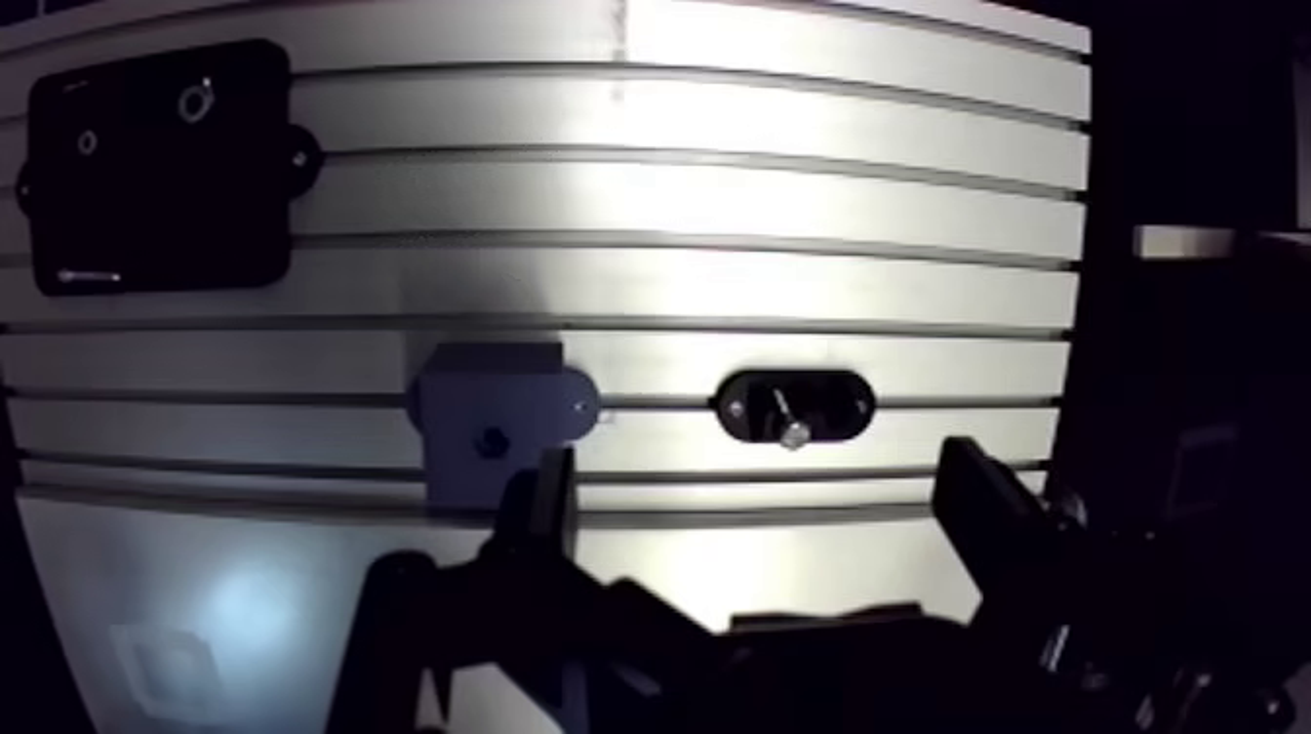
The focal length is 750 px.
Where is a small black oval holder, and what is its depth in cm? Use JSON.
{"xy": [843, 403], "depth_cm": 44.2}
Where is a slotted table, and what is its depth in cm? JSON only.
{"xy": [644, 198], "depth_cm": 42.9}
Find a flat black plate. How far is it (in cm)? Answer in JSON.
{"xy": [160, 166], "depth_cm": 39.1}
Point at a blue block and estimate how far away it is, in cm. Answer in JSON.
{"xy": [488, 418], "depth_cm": 38.5}
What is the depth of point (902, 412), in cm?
47.6
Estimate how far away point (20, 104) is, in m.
0.37
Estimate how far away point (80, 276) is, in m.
0.40
